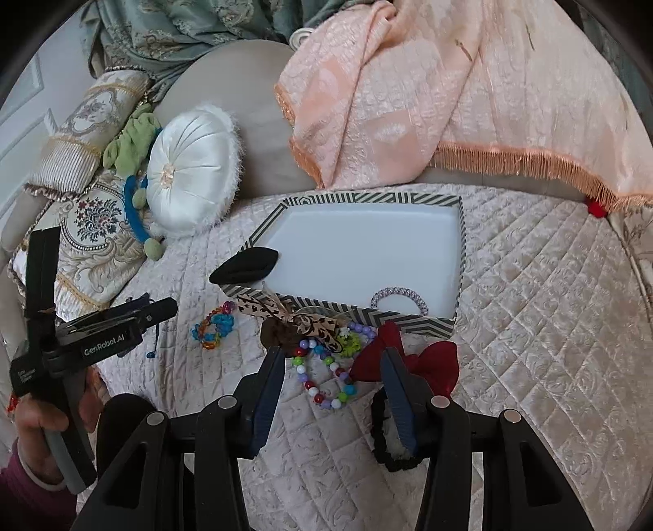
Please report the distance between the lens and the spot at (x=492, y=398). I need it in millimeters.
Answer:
Around 177 millimeters.
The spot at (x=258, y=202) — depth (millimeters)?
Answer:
Around 627 millimeters.
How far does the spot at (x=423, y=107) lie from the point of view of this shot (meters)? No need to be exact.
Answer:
Around 0.33 meters.
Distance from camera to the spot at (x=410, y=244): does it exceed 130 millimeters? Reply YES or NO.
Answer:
YES.
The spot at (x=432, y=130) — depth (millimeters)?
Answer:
Around 344 millimeters.
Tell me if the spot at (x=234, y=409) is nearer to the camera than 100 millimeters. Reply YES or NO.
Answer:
YES.
